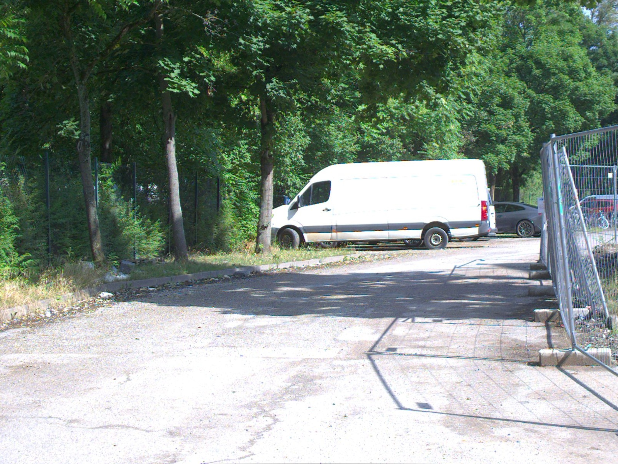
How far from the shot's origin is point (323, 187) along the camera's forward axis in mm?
39814

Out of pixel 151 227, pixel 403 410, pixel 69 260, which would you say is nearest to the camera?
pixel 403 410

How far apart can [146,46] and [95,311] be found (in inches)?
367

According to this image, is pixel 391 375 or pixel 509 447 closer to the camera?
pixel 509 447

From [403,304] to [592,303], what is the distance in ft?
9.69

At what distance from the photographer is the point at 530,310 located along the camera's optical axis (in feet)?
54.0

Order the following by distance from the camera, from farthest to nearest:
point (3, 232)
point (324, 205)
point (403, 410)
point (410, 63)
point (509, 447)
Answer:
point (324, 205) > point (410, 63) > point (3, 232) > point (403, 410) > point (509, 447)

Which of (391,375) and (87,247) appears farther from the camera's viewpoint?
(87,247)

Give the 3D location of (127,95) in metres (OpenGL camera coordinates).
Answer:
(-4.50, 3.37, -32.90)

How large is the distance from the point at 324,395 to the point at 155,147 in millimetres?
27477

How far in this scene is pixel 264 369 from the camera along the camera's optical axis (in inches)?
471

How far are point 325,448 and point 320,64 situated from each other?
2055 cm

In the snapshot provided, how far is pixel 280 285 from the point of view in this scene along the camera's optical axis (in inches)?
843

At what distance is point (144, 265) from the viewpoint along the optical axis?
23.5 metres

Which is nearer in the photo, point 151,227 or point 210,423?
point 210,423

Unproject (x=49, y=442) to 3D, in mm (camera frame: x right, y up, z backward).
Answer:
(-1665, -1336, -8500)

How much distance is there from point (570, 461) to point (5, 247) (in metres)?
12.4

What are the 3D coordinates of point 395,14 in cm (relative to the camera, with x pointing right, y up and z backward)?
(187, 466, -2856)

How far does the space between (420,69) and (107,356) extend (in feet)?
65.2

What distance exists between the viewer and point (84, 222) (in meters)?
22.7

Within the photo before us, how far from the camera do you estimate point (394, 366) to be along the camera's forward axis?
12.0 m

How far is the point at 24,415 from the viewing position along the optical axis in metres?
9.38

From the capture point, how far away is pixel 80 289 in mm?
18884
